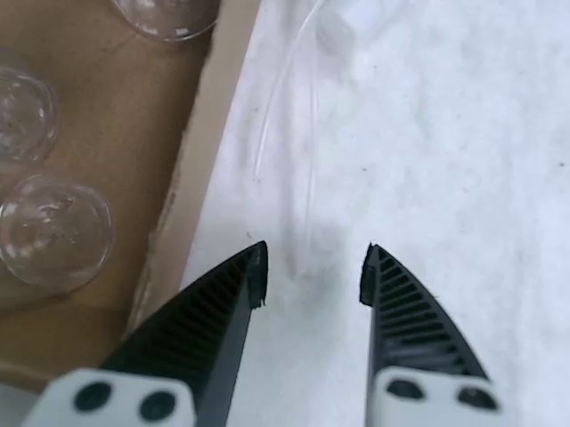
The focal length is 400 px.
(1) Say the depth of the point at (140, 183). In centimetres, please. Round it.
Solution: 14 cm
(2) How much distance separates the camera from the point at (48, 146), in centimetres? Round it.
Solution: 14 cm
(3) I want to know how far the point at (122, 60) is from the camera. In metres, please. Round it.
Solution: 0.15 m
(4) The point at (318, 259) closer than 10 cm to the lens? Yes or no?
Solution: No
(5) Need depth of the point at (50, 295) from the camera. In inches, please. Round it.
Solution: 6 in
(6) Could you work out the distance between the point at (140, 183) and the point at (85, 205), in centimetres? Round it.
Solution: 2 cm
